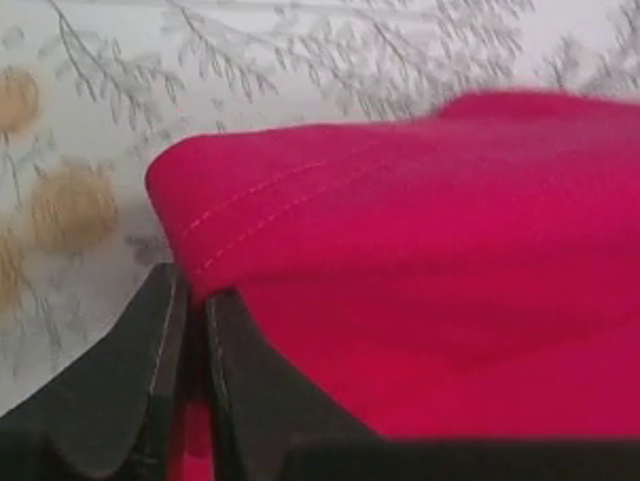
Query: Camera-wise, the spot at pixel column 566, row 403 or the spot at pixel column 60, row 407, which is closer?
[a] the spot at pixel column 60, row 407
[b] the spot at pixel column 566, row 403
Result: [a]
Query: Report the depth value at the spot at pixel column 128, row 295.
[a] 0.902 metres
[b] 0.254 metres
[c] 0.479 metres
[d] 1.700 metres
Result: [b]
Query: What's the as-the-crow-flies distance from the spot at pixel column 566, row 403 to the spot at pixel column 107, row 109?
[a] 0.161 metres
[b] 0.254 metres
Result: [a]
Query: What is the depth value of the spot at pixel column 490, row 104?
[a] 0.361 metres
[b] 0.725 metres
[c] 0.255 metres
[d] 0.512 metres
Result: [c]
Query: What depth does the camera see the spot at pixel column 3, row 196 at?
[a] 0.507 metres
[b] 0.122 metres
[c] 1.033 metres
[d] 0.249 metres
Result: [d]
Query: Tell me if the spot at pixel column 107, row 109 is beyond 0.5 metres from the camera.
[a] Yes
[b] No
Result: [b]
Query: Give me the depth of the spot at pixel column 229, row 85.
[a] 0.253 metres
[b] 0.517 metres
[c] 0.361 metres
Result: [a]
